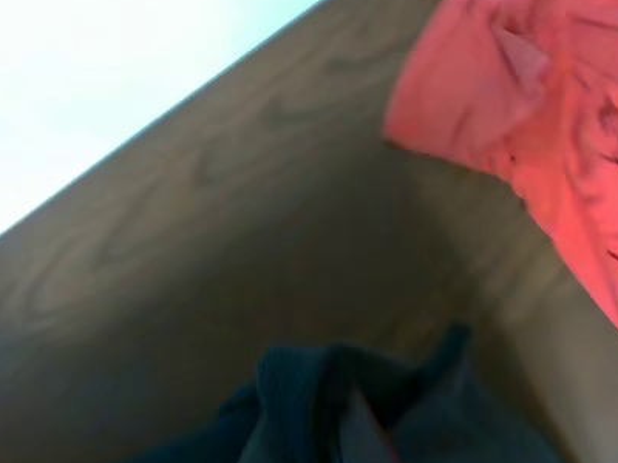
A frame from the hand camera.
How far is the spot at pixel (125, 434) from where the picture was taken, in cm?
The distance between the lens and the spot at pixel (125, 434) is 46.1cm.
What's the depth of the spot at pixel (98, 28) in this frame, in cm?
The distance between the lens and the spot at pixel (98, 28) is 39.9cm.
The spot at pixel (532, 113) — depth, in cm?
The spot at pixel (532, 113) sits 37.3cm from the camera.
